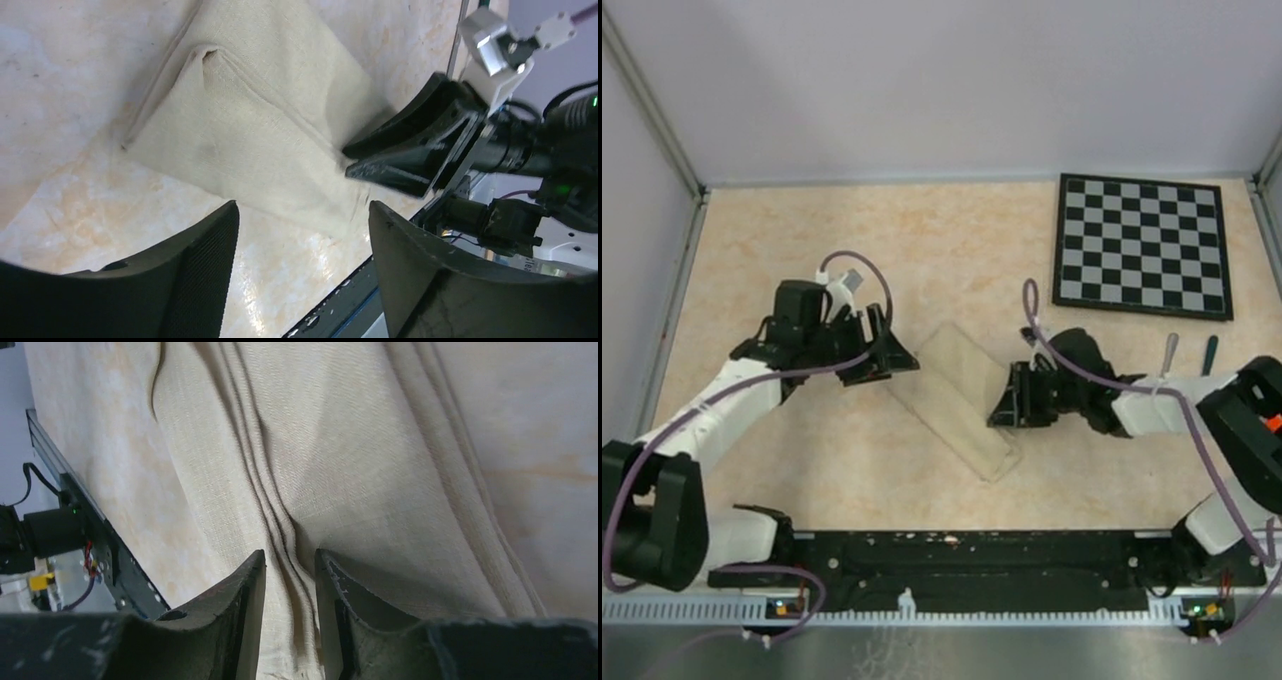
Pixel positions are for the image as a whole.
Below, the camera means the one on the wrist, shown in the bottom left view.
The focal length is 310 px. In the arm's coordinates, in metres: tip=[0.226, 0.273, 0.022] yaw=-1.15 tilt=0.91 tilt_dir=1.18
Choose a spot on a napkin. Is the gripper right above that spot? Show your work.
Napkin: at (352, 448)
Going straight down, the gripper lands at: (305, 549)
Error right in the image ≈ 0.028 m
Error up in the image ≈ 0.052 m
Image right, in the arm's axes = (cos(yaw), sin(yaw)) = (cos(-1.15), sin(-1.15)) = (0.408, -0.913)
Image up, in the arm's axes = (-sin(yaw), cos(yaw)) = (0.913, 0.408)
Move = error right * image right + error up * image up = 0.028 * (0.408, -0.913) + 0.052 * (0.913, 0.408) = (0.059, -0.004) m
New position = tip + move = (0.226, 0.273) + (0.059, -0.004) = (0.285, 0.269) m
Distance to move = sqrt(0.059^2 + (-0.004)^2) = 0.059 m
Lined up (within 0.02 m)? 0.059 >= 0.02, so no
